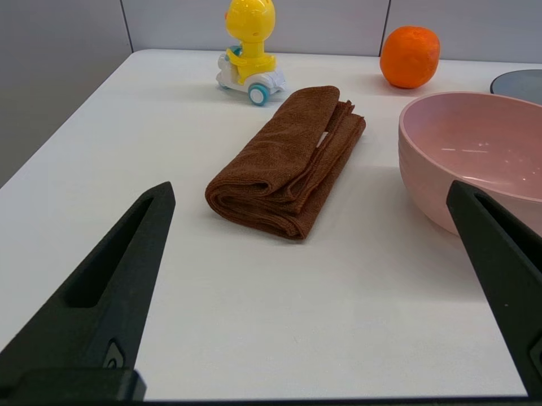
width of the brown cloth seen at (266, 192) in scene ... 3 in
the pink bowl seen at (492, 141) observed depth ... 12 in
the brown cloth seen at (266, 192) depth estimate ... 10 in
